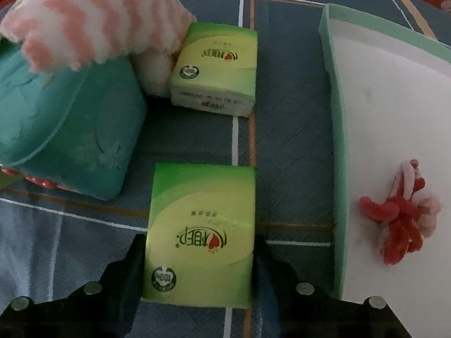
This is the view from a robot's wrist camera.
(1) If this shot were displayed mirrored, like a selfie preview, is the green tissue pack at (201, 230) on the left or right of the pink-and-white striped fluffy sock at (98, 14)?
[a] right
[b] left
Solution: b
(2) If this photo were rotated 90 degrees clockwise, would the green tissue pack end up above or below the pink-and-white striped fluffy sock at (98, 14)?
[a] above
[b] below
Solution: b
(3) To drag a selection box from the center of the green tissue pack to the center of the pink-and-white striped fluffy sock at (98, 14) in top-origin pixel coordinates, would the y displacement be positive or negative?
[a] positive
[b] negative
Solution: b
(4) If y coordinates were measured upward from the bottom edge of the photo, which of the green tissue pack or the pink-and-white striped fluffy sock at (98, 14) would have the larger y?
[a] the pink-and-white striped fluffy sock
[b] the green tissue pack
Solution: a
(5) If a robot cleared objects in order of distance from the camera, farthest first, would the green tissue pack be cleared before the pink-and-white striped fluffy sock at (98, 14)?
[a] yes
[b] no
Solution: a
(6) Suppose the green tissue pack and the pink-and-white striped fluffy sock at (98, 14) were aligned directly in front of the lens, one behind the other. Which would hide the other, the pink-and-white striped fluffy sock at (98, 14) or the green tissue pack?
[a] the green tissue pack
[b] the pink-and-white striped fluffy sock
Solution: b
